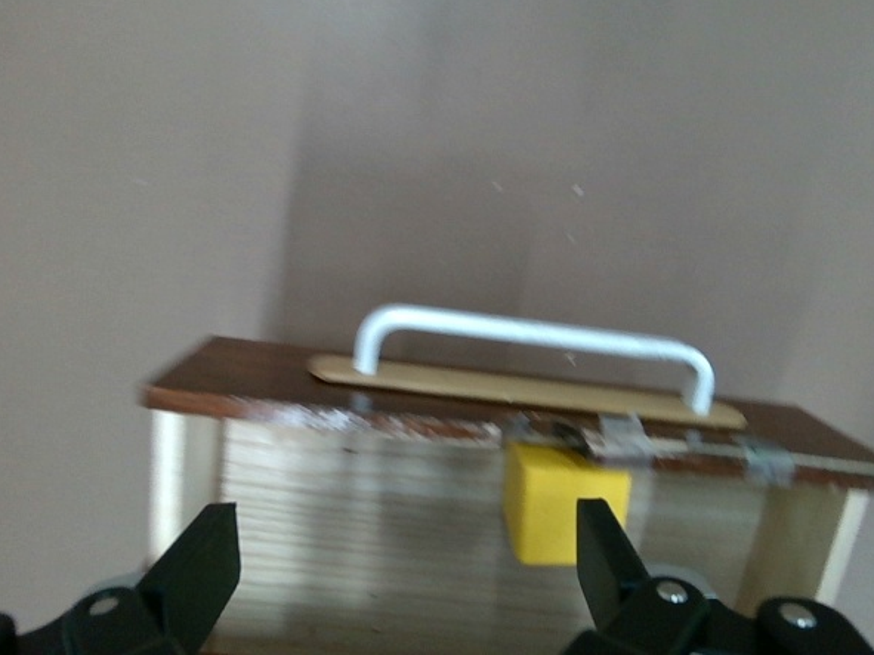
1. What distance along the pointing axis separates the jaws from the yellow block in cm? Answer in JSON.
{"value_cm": 7}
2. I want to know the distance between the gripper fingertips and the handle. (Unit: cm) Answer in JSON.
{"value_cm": 10}
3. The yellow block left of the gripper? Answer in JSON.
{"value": false}
